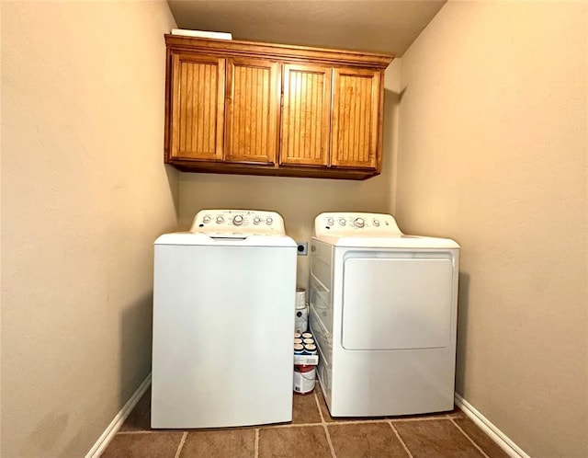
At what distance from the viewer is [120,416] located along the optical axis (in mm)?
1210

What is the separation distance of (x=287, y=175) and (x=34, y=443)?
185 centimetres

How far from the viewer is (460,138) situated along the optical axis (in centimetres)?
145

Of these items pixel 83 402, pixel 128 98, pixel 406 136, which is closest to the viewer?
pixel 83 402

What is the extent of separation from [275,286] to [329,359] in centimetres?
50

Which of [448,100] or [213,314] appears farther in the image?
[448,100]

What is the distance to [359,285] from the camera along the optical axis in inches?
48.9

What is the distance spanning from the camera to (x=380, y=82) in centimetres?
183

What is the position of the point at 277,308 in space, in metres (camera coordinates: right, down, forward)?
(-0.08, 0.35, 1.18)

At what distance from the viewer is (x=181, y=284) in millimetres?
1135

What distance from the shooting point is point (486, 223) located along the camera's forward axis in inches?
49.4

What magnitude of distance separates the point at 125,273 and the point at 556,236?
177 cm

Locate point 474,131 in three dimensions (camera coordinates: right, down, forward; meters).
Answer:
(0.92, -0.50, 1.35)

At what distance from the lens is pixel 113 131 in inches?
44.6

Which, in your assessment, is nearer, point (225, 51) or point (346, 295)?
point (346, 295)

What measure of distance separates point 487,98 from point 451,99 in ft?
0.94

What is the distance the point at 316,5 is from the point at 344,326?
186 centimetres

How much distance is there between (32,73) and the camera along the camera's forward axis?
74 cm

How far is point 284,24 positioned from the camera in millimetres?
1789

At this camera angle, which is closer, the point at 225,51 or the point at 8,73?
the point at 8,73

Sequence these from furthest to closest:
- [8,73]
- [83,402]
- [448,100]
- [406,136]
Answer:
[406,136] → [448,100] → [83,402] → [8,73]

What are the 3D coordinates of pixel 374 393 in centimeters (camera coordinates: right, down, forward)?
(38, 78, 127)

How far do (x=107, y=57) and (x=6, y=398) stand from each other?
1.19 m
